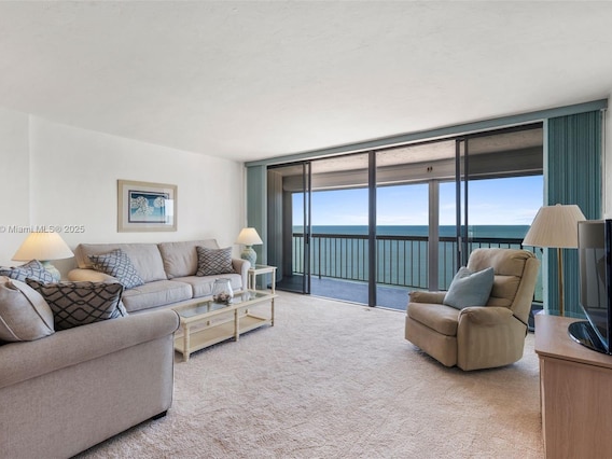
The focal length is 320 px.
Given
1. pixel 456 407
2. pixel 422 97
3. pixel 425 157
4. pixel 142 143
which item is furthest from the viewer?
pixel 425 157

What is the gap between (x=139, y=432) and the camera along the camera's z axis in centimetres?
172

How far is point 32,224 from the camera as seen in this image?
3.29 metres

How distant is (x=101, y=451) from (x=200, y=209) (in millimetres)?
3899

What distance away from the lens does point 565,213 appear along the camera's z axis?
7.42 ft

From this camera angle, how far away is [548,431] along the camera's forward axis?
4.60ft

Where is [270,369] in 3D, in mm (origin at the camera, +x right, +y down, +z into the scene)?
(-282, 1106, 2519)

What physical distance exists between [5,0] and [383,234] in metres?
5.70

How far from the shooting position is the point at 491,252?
9.70ft

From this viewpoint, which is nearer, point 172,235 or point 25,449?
point 25,449

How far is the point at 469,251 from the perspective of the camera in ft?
12.4

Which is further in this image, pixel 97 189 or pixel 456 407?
pixel 97 189

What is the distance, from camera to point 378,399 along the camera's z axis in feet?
6.91

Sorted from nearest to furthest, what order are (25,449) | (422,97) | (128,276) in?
(25,449), (422,97), (128,276)

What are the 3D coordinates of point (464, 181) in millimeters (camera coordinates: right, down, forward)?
(1822, -554, 3763)

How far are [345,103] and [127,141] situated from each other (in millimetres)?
2967

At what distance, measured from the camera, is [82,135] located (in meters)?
3.69

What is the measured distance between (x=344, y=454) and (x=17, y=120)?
4136 mm

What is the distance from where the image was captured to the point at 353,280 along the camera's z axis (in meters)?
6.39

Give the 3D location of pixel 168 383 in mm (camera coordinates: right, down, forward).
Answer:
(-824, 917, 1868)

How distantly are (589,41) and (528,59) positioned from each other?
1.02ft

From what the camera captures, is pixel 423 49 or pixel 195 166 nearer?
pixel 423 49

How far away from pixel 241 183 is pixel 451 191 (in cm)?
349
